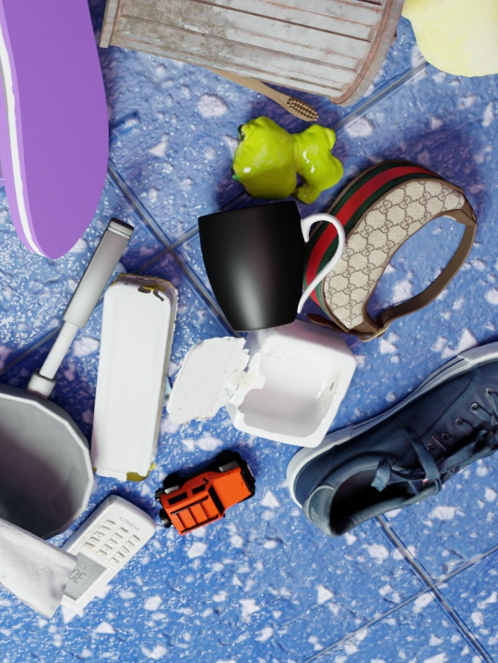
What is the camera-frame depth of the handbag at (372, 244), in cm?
75.0
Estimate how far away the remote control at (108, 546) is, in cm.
86.8
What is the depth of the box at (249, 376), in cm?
77.3
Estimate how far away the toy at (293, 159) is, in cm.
71.6
